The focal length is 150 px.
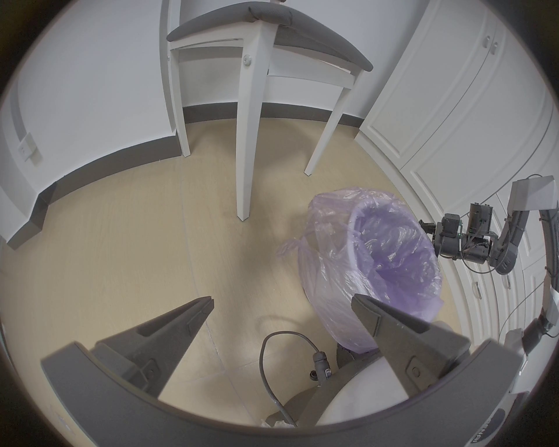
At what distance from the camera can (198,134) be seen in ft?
1.900

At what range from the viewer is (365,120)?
76.7 cm

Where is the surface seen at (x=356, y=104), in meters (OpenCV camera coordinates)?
(0.571, -0.893, 0.850)

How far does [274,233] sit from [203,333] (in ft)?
1.042

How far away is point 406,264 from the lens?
0.254 metres

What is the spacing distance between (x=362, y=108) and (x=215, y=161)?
3.870 ft

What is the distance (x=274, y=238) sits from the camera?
1.397 feet

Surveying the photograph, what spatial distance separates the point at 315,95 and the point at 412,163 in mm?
689

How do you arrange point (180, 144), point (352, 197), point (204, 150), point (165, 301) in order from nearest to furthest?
1. point (352, 197)
2. point (165, 301)
3. point (180, 144)
4. point (204, 150)

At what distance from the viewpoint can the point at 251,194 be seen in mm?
482

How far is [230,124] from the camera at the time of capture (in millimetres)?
664

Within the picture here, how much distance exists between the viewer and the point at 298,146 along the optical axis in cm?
68.5

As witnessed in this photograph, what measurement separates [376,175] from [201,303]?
96.4 cm

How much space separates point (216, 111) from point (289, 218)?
0.683 m

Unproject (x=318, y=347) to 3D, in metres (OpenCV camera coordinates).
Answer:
(0.100, 0.311, 0.309)

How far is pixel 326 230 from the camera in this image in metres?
0.203

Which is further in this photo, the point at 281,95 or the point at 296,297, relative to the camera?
the point at 281,95

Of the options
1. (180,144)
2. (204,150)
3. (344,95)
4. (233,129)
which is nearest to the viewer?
(344,95)

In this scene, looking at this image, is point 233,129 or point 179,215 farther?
point 233,129

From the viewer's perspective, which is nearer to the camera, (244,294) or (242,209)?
(244,294)

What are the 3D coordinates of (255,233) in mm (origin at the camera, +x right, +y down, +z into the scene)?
(-65, 25, 420)

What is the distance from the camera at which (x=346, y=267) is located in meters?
0.167

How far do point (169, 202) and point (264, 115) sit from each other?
2.353 feet
